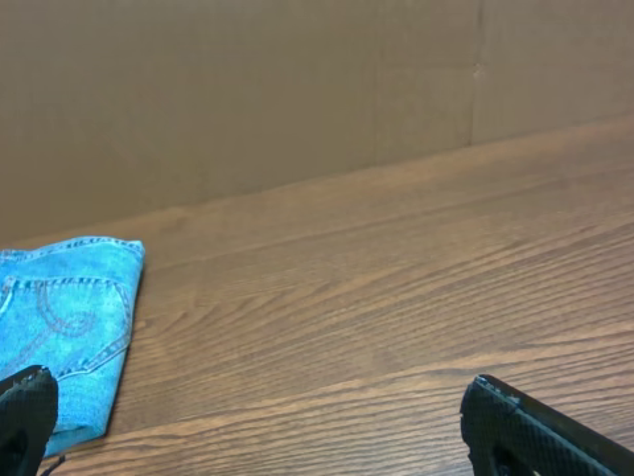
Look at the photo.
range to the pocket at column 54, row 324: 14.0 in.
the pocket at column 54, row 324 left or right of hand: Left.
